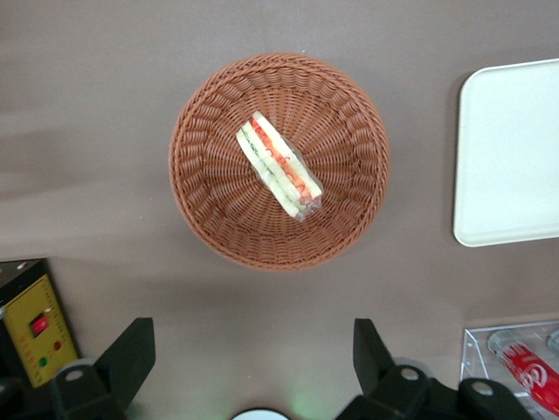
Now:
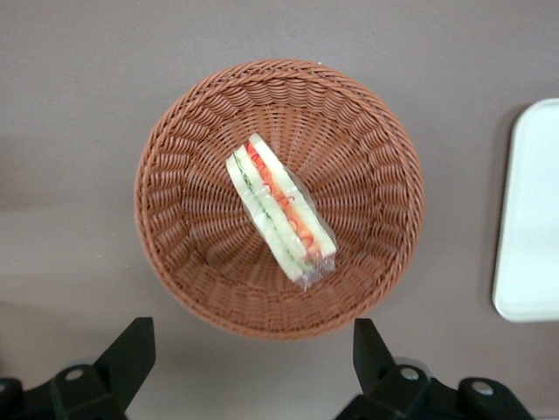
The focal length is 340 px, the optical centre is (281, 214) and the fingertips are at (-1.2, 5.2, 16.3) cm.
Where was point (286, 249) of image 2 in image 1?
[286, 195]
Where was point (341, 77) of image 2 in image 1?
[320, 63]
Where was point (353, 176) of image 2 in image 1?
[335, 139]
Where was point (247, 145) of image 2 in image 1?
[251, 121]
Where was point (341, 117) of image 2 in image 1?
[323, 94]
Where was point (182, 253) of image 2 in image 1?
[207, 209]
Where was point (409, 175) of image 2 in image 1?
[376, 135]
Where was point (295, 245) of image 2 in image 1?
[292, 191]
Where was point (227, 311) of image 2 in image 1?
[245, 251]
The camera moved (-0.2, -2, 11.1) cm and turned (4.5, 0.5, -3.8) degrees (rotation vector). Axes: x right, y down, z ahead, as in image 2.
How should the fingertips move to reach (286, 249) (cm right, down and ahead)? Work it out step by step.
Same point in image 1: (286, 195)
Lens distortion: small
Without the rotation = (286, 195) rotated by (-4.5, -0.5, 3.8) degrees = (283, 222)
Parallax in y = 222 - 249 = -27 px
Pixels from centre = 222 - 214 = 8 px
Depth = (focal length · move down - pixels from centre · move ahead) / parallax = (340 · (-2) - 8 · 11.1) / (-27) = (-680 - 88.8) / (-27) = -768.8 / (-27) = 28.5 cm
Right of the camera = (x - centre x) · depth / focal length = (286 - 281) · 28.5 / 340 = 0.4 cm
Down from the camera = (y - centre y) · depth / focal length = (249 - 214) · 28.5 / 340 = 2.9 cm
Offset = (right, down, depth) - fingertips = (0.4, 2.9, 28.5) - (-1.2, 5.2, 16.3) = (1.6, -2.3, 12.2) cm
Would closing now pinch that exact spot? no
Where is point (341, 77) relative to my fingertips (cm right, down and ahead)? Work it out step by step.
Same point in image 1: (320, 63)
Lens distortion: small
Without the rotation = (320, 63) rotated by (-4.5, -0.5, 3.8) degrees = (325, 97)
Parallax in y = 97 - 77 = 20 px
Pixels from centre = 97 - 214 = -117 px
Depth = (focal length · move down - pixels from centre · move ahead) / parallax = (340 · (-2) - (-117) · 11.1) / 20 = (-680 - (-1298.7)) / 20 = 618.7 / 20 = 30.9 cm
Right of the camera = (x - centre x) · depth / focal length = (341 - 281) · 30.9 / 340 = 5.5 cm
Down from the camera = (y - centre y) · depth / focal length = (77 - 214) · 30.9 / 340 = -12.5 cm
Offset = (right, down, depth) - fingertips = (5.5, -12.5, 30.9) - (-1.2, 5.2, 16.3) = (6.7, -17.7, 14.6) cm
Would closing now pinch that exact spot? no
